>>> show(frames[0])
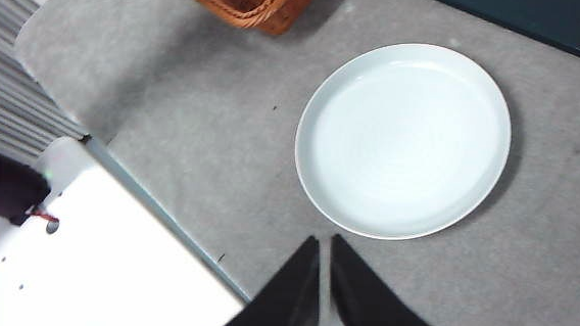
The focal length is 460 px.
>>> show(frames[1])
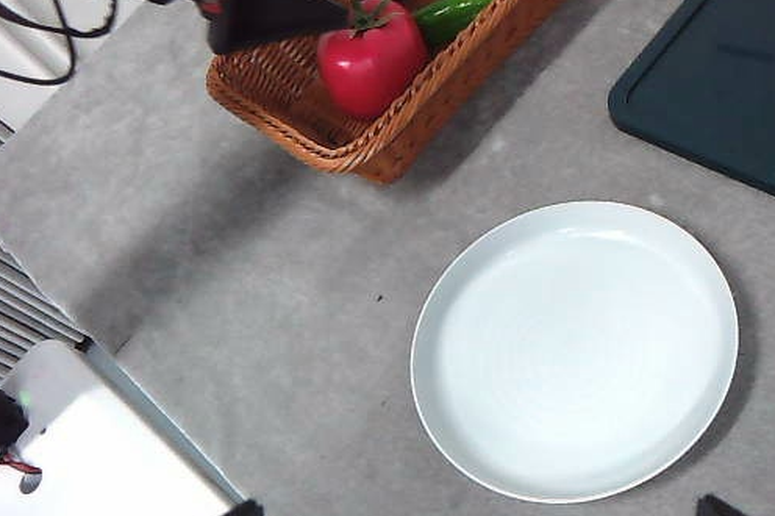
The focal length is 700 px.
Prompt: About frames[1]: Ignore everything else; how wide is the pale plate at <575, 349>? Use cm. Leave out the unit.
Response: 18.5

